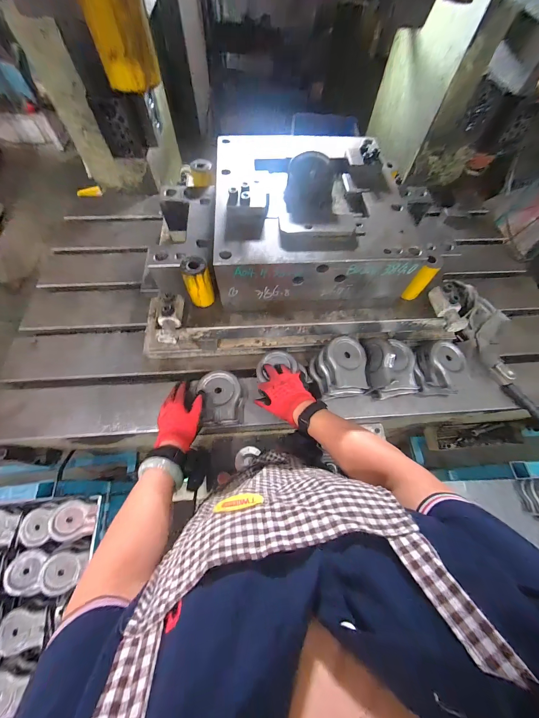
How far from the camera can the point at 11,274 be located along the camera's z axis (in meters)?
1.893

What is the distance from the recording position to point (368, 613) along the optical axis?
6.53 inches

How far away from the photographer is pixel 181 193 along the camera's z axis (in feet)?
2.018

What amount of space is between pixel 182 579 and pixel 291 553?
3.25 inches

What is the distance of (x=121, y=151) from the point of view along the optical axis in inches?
15.43

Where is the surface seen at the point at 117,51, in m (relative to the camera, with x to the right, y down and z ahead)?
(-0.135, -0.273, 0.231)

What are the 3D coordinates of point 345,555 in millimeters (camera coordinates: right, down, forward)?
(55, 143, 189)

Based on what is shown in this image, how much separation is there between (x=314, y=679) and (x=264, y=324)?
489 mm

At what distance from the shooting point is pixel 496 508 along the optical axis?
0.959m

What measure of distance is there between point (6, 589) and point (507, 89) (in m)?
1.439

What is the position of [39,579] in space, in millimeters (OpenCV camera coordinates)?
(-579, 557, 655)

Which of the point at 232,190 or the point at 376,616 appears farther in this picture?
the point at 232,190

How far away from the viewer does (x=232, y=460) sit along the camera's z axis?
0.623 metres

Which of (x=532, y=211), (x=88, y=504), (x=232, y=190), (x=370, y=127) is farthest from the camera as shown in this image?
(x=532, y=211)

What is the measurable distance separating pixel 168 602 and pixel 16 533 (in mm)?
862

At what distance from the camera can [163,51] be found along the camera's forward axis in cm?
133.6

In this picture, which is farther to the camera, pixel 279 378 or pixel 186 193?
pixel 186 193

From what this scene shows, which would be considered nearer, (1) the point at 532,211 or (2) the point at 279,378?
(2) the point at 279,378

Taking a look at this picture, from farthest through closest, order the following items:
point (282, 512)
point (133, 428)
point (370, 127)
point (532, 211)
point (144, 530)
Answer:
1. point (532, 211)
2. point (370, 127)
3. point (133, 428)
4. point (144, 530)
5. point (282, 512)

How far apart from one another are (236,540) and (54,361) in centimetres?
66.4

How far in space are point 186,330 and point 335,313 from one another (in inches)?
12.64

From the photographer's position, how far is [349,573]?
0.594ft

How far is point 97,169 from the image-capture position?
83.2 centimetres
